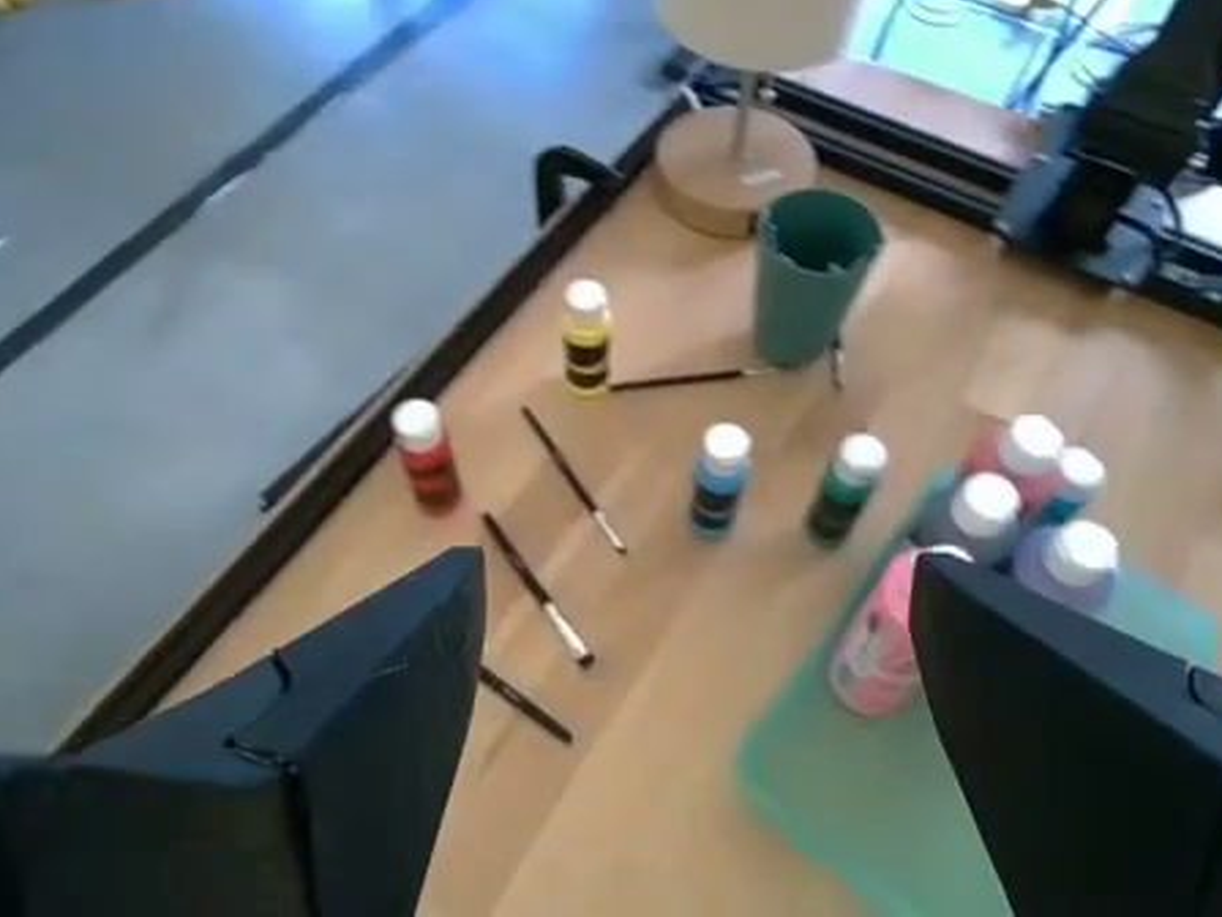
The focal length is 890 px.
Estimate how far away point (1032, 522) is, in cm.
49.5
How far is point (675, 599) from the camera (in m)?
0.587
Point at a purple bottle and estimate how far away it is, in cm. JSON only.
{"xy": [1070, 558], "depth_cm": 42.8}
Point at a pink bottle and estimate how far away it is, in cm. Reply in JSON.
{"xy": [1016, 454], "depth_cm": 46.6}
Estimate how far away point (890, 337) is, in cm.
71.2
